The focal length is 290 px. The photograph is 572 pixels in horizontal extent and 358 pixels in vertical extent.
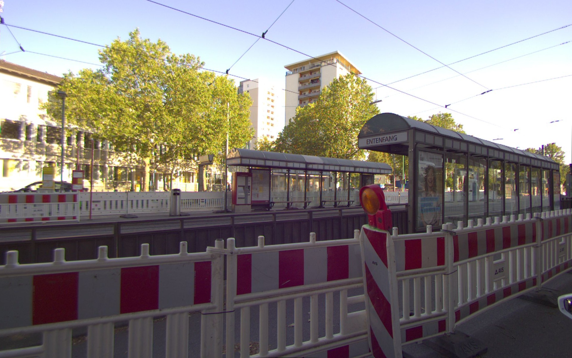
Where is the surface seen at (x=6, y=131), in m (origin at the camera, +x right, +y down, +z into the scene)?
(-29.82, -5.02, 31.08)

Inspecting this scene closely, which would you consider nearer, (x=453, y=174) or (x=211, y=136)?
(x=453, y=174)

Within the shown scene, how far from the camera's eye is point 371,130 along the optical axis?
24.7ft

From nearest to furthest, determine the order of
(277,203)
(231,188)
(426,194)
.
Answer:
(426,194), (231,188), (277,203)

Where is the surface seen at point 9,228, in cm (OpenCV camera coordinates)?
(-263, 43, 277)

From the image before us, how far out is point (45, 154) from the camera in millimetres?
31820

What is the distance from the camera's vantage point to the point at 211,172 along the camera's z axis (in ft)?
177

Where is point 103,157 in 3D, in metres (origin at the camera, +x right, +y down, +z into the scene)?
(-23.45, -2.87, 37.19)

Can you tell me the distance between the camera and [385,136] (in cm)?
725

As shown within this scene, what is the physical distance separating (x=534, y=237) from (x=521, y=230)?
0.92 feet

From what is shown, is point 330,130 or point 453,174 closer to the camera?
point 453,174

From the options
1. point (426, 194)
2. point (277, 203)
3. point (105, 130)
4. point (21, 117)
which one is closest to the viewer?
point (426, 194)

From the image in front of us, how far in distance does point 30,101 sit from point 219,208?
29976mm

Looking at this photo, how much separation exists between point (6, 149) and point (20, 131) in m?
2.20

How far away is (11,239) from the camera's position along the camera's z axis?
7697 millimetres

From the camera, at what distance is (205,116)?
127 feet

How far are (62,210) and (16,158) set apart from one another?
2721 cm

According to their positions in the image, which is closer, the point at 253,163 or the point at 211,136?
the point at 253,163

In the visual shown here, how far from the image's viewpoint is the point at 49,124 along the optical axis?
32.1m

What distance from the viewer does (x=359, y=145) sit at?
310 inches

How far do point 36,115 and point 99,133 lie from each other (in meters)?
8.21

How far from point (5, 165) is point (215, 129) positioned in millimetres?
20862

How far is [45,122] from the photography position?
31.8 m
